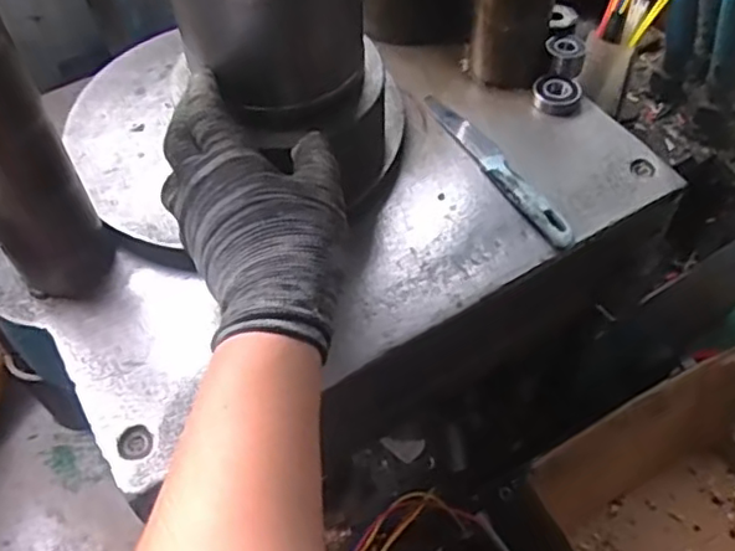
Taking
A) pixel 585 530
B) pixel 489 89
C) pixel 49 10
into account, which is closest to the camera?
pixel 489 89

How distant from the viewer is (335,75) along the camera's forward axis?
47.1 cm

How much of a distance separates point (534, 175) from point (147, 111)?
314mm

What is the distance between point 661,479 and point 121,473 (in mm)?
670

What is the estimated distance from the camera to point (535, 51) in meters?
0.60

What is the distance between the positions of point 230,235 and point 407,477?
505 millimetres

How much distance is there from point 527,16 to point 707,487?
60.6cm

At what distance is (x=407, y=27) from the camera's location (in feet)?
2.13

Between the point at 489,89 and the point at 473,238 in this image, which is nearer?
the point at 473,238

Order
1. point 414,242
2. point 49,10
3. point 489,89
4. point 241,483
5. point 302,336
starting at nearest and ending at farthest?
point 241,483, point 302,336, point 414,242, point 489,89, point 49,10

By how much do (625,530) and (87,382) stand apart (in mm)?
638

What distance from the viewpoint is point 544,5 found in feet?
1.90

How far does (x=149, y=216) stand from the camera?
51.6cm

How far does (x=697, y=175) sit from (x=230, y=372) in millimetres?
558

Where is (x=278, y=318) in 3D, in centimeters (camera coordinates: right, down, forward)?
(-4.4, 2.1, 36.0)

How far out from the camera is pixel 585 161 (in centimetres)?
57.4

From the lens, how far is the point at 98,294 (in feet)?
1.67

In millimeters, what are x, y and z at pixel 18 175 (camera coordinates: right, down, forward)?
(-206, -59, 423)

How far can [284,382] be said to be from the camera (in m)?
0.34

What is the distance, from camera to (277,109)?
0.47 meters

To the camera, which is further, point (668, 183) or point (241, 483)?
point (668, 183)

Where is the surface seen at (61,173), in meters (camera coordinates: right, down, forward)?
(-0.192, -0.064, 0.452)

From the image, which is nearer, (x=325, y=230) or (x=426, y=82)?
(x=325, y=230)
